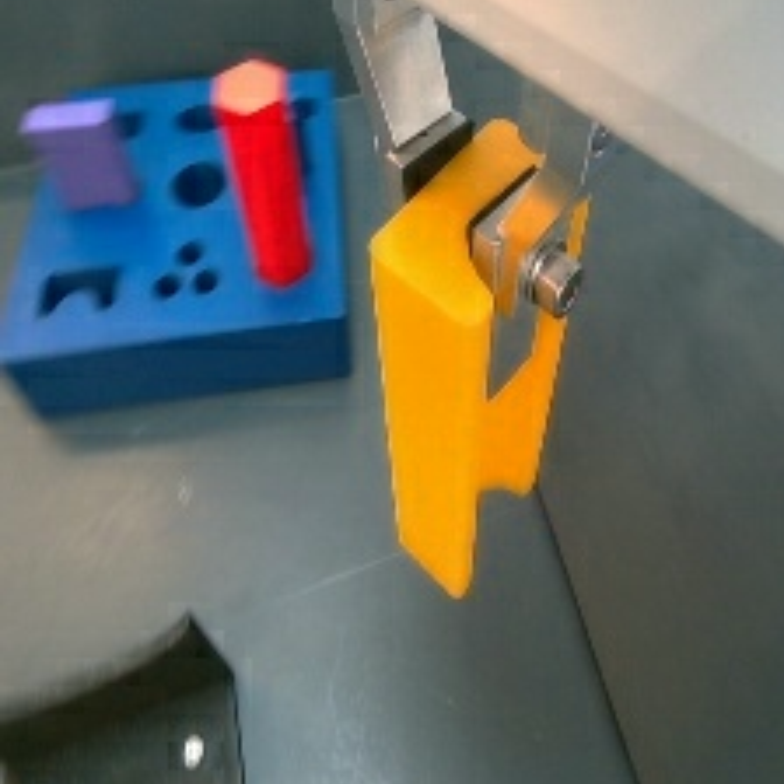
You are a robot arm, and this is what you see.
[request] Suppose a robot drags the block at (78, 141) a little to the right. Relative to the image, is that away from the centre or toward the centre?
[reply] toward the centre
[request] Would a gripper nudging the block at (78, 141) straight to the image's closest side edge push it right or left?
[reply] left
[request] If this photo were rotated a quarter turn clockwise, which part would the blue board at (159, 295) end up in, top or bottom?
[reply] top
